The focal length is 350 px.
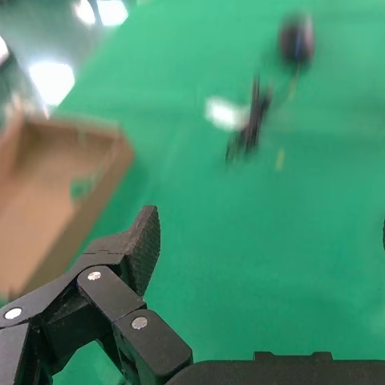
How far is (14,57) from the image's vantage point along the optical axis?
2.45 m

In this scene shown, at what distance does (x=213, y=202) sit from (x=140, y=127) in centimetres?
19.2

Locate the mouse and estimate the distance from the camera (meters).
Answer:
(296, 39), 0.542 meters

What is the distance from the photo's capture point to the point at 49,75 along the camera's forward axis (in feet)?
7.46

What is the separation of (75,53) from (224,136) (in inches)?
84.00

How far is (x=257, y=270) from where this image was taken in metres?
0.39

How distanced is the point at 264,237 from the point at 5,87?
2.32 m

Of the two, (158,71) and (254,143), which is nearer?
(254,143)

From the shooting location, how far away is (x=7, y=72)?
7.782 ft

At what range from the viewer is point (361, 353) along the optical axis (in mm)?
318

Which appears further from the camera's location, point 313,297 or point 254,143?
point 254,143

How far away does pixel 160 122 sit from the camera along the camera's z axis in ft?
1.86

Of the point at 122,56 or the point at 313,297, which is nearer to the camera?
the point at 313,297

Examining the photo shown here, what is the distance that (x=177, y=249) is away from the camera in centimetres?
43.3

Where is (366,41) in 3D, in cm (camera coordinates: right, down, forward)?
(30.3, -26.7, 57.1)

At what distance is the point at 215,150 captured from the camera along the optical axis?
1.667 feet

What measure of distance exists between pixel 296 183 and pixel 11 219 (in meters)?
0.39

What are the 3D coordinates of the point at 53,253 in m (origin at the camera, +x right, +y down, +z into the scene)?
(-0.157, 0.071, 0.433)
